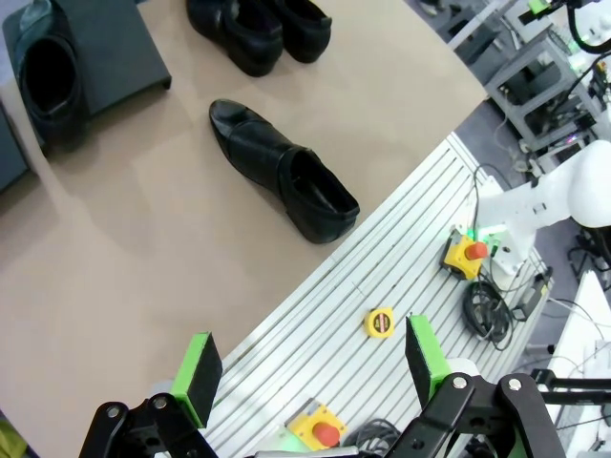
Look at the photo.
The scene depth at the point at 171,110 is 0.488 m.
The point at 470,224 has a depth from the camera of 0.820 m.
The point at 396,399 sits 0.652 m from the camera.
Along the camera's viewing axis, the point at 520,346 is 0.791 m out.
Measured from the camera, the point at 397,117 is 0.638 m away.
From the lens, the point at 541,94 is about 1.803 m away.
Between the point at 470,224 and the point at 73,430, the distance is 0.923 m.
